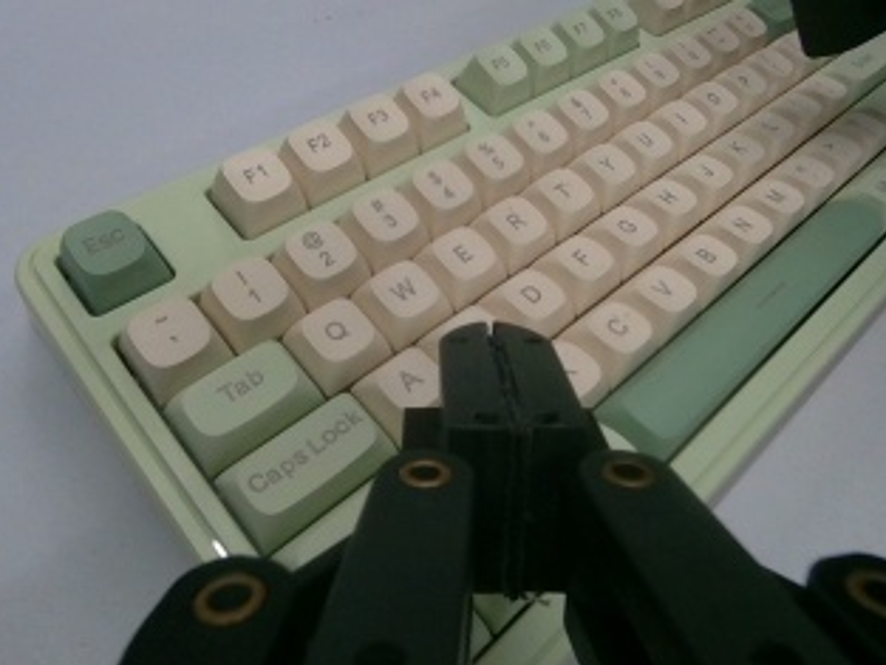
Question: Which way, left or right, should the green Esc key be dragged across the image to reach the space bar?
Answer: Right

Question: As seen in the frame, should the keyboard at pixel (646, 188) be carried up or down to reach the space bar?
Answer: Down

Question: If the robot picked up the green Esc key, which horizontal direction would it need to carry it to reach the keyboard at pixel (646, 188)?
Answer: Right

Question: Which direction on screen, down or up, brings the space bar to the green Esc key?
Answer: Up

Question: Is the green Esc key wider than 0.3 in across?
Answer: Yes

